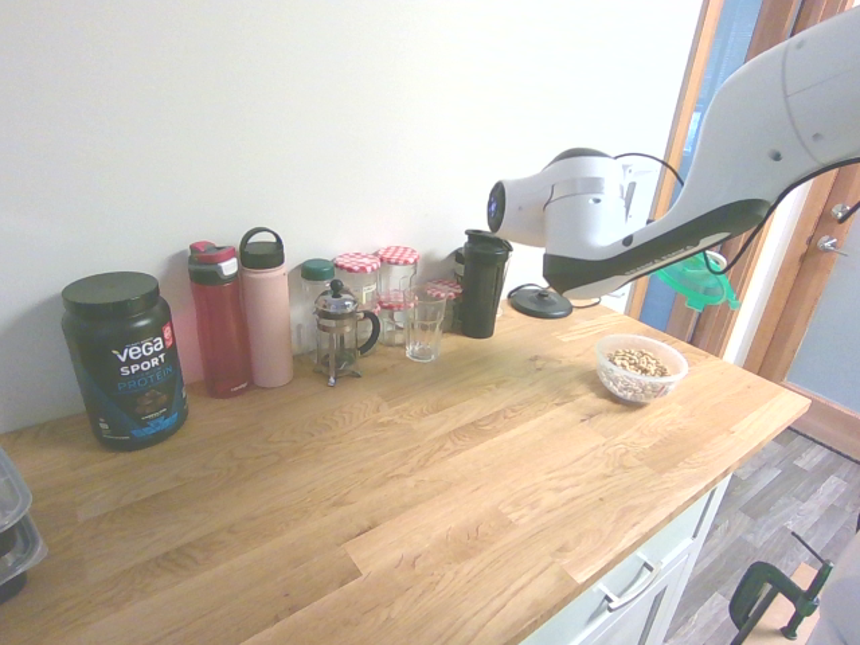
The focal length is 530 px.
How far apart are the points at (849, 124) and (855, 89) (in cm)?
2.5
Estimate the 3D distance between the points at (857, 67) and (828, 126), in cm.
4.1
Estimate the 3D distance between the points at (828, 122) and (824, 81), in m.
0.030
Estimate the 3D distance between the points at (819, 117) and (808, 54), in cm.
4.7
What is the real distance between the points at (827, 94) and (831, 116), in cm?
1.6
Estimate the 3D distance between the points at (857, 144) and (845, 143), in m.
0.008
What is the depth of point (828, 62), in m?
0.376
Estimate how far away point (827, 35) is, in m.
0.382
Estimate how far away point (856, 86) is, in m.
0.366
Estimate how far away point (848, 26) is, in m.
0.371
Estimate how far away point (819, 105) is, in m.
0.386
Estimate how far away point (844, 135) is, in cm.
38.9
